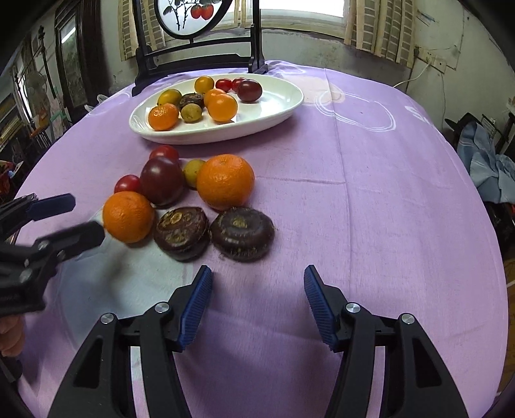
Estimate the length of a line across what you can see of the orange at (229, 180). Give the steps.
Real span ≈ 4.4 cm
Opposite edges: (197, 189), (254, 174)
Span in the image = sqrt((254 - 197)^2 + (189 - 174)^2) = 59 px
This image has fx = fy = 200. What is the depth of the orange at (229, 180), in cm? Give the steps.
Distance from the camera = focal length * real span / span in the image = 200 * 4.4 / 59 = 14.9 cm
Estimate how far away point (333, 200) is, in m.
0.164
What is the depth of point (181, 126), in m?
0.231
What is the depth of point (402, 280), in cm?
11.5
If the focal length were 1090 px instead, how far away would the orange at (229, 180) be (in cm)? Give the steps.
Distance from the camera = focal length * real span / span in the image = 1090 * 4.4 / 59 = 81.3 cm
